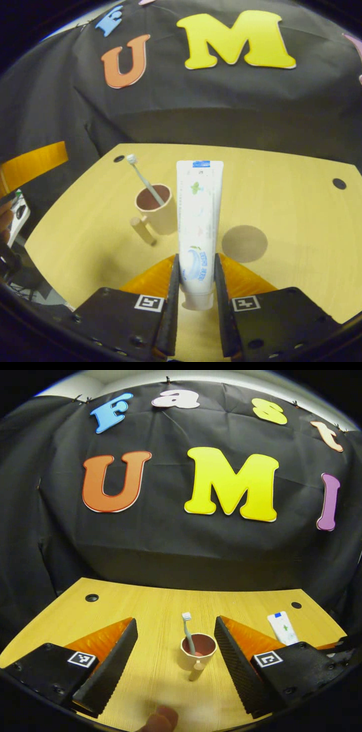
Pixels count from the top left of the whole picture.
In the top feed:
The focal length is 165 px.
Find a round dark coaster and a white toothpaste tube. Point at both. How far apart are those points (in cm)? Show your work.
Round dark coaster: pixel (245, 243), depth ≈ 32.3 cm
White toothpaste tube: pixel (200, 211), depth ≈ 11.3 cm
Offset in the image plane ≈ 13.8 cm
Depth offset = 32.3 − 11.3 = 21.0 cm
Distance = √(offset in the image plane² + depth offset²) = √(13.8² + 21.0²) = 25.1 cm
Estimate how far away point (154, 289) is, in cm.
8.1
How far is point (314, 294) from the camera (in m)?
0.20
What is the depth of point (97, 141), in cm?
85.7
